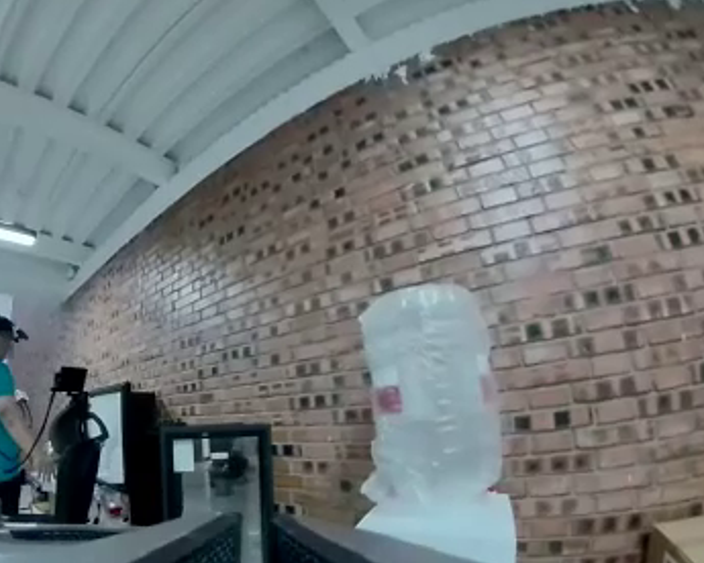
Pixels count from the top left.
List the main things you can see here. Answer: Plastic-wrapped bottle, brick wall, white ceiling, ceiling light, dark-framed screens, person in a cap, cardboard box
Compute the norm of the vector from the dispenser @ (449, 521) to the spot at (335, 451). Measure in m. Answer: 0.56
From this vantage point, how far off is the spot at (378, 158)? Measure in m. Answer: 1.23
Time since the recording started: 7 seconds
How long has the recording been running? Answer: The recording has been running for 7 seconds.
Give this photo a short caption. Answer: Wrapped water jug in a brick-walled workspace
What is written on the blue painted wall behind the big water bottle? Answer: The wall is brick, not painted blue.
